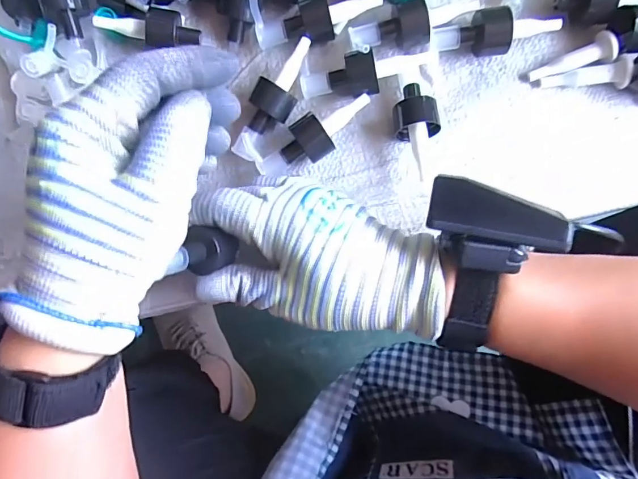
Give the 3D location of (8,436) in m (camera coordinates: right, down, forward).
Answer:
(-0.143, 0.091, 0.201)

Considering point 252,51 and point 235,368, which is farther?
point 235,368

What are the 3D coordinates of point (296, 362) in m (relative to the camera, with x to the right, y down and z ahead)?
(-0.037, 0.204, 0.722)

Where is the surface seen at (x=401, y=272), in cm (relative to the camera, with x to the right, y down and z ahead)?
(4.6, 1.8, 24.2)

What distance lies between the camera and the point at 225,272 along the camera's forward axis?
260 millimetres

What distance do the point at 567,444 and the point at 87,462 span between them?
1.065ft

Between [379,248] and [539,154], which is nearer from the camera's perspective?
[379,248]

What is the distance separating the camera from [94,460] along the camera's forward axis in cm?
22.5

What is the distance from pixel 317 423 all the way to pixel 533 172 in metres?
0.261

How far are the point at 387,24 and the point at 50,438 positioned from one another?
1.055 ft

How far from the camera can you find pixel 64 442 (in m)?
0.210

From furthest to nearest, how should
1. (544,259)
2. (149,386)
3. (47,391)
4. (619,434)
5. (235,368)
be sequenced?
(235,368), (149,386), (619,434), (544,259), (47,391)

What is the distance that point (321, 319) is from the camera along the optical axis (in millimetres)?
249

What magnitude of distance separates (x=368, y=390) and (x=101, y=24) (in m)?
0.352

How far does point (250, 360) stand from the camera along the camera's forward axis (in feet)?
2.389

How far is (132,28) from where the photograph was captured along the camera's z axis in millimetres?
299

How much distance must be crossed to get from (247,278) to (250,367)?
510 mm

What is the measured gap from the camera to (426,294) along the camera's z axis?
0.237 meters

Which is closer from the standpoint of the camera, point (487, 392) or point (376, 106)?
point (376, 106)

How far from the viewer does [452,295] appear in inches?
9.29

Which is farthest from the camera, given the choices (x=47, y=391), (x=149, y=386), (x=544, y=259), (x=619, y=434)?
(x=149, y=386)

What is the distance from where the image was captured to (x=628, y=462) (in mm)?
296

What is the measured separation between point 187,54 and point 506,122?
23.0cm
